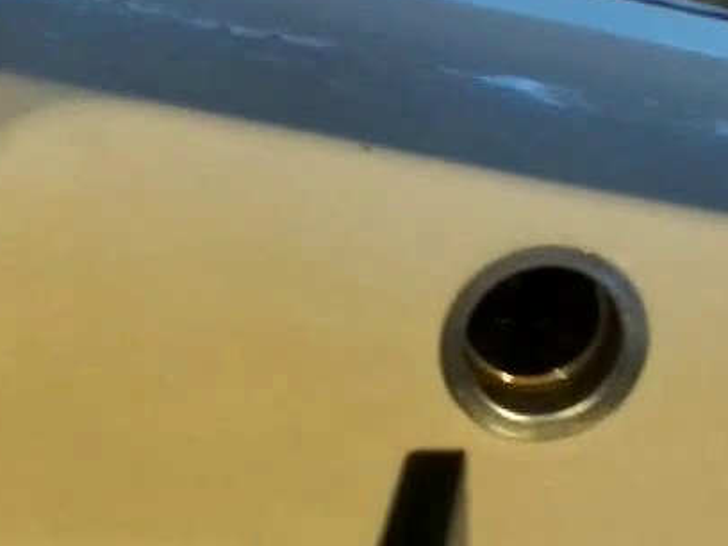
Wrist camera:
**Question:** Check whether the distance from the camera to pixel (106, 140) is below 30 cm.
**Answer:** Nope.

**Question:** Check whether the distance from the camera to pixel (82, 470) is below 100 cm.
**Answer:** Yep.

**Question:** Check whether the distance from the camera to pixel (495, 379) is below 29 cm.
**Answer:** Nope.

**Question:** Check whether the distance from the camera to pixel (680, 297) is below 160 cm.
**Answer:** Yep.

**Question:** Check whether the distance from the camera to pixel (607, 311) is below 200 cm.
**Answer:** Yep.

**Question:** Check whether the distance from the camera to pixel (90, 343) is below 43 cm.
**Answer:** Nope.

